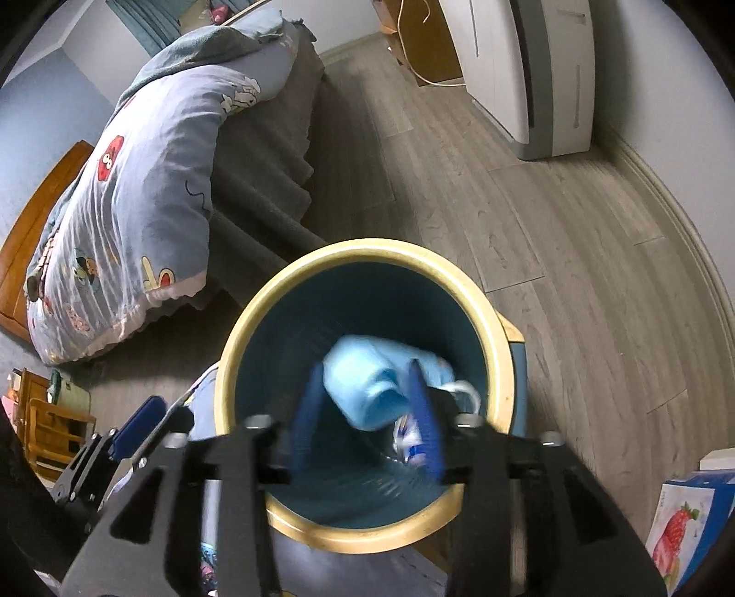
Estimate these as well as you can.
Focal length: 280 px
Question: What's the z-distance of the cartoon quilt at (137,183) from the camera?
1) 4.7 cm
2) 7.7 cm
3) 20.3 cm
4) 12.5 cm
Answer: 3

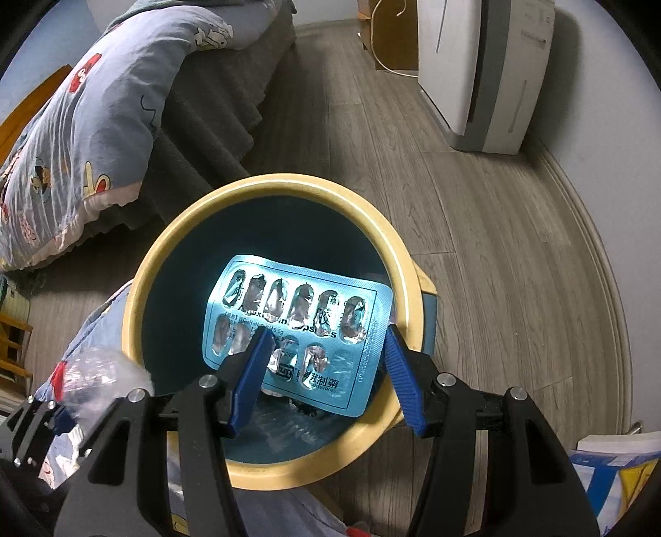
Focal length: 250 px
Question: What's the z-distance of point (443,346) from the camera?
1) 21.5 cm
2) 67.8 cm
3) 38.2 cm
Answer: 3

